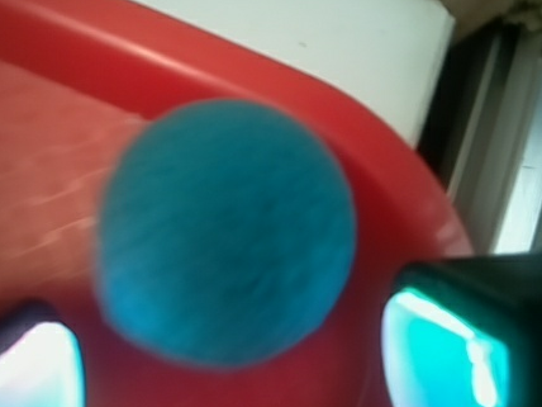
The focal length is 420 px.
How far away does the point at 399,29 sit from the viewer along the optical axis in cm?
9.3

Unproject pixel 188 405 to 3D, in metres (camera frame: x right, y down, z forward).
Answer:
(-0.017, 0.041, 0.085)

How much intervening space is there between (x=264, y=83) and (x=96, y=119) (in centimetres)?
3.9

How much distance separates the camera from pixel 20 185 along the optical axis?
8.4 cm

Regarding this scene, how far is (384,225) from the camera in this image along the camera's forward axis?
0.267 ft

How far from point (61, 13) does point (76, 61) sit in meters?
0.010

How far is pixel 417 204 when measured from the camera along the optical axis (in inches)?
3.12

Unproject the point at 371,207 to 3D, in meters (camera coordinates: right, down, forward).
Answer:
(0.019, 0.001, 0.081)

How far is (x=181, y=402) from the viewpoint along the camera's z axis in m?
0.085

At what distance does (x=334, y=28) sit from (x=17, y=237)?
0.269 feet

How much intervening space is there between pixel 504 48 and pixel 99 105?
0.300ft

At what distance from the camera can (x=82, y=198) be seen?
3.38 inches

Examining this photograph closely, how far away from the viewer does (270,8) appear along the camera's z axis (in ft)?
0.294

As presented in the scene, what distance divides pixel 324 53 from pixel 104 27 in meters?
0.046

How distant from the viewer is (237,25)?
0.088 meters

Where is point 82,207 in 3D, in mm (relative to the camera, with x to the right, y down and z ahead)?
(-40, 1, 86)

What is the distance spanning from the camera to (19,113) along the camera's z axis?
86 mm
